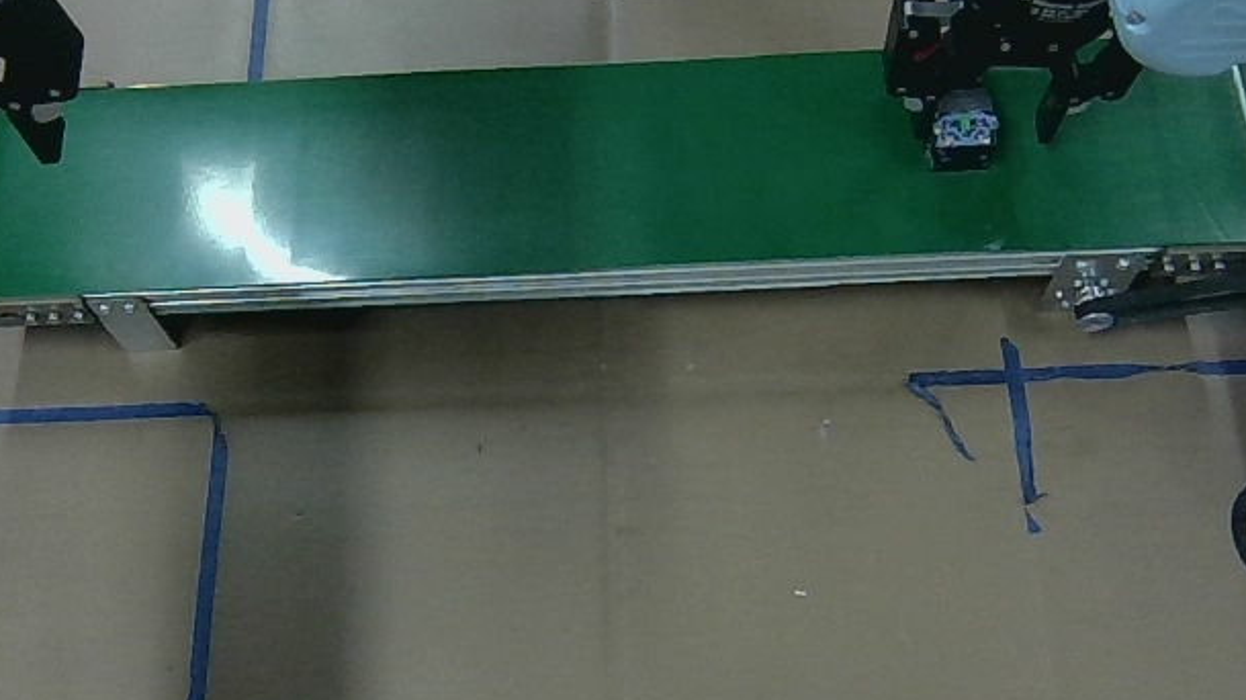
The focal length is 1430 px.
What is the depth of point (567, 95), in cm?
89.6
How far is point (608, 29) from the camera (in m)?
0.999
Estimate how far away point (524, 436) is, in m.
0.873
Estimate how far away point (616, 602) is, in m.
0.830
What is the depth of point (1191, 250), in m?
0.832
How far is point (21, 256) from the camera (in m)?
0.867
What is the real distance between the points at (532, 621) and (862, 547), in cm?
19.7
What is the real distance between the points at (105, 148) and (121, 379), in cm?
14.6
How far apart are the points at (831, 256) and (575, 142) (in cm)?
17.2
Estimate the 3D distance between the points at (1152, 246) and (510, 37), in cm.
44.9
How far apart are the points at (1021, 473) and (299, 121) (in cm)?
49.3
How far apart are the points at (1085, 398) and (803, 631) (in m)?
0.228
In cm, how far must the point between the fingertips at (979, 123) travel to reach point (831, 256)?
12.1
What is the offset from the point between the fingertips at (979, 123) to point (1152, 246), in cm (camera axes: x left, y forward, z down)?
-9.6, -1.9, 7.5
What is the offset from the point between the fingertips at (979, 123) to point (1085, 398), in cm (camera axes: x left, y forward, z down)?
-6.8, 1.4, 16.3
